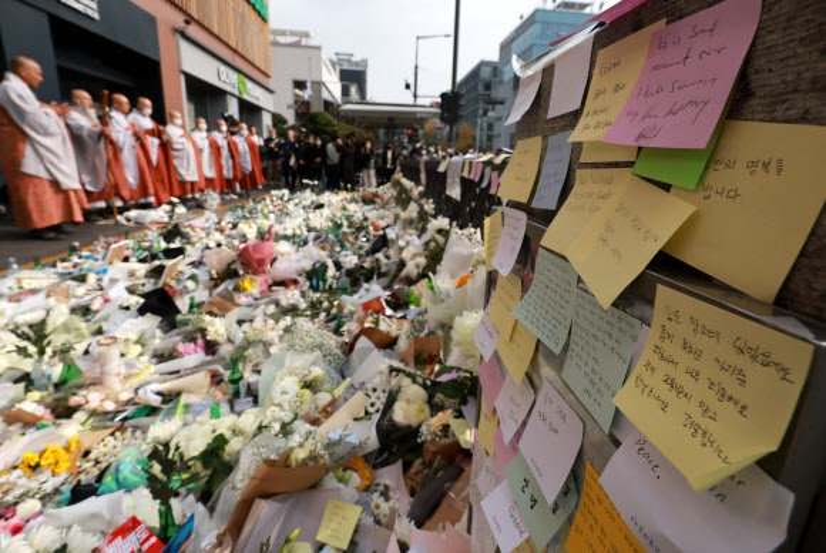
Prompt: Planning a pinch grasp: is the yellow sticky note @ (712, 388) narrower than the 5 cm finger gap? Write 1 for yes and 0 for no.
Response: 0

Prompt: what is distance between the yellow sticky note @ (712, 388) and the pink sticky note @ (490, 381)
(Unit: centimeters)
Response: 27.1 cm

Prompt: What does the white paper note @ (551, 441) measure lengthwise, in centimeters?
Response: 7.2 cm

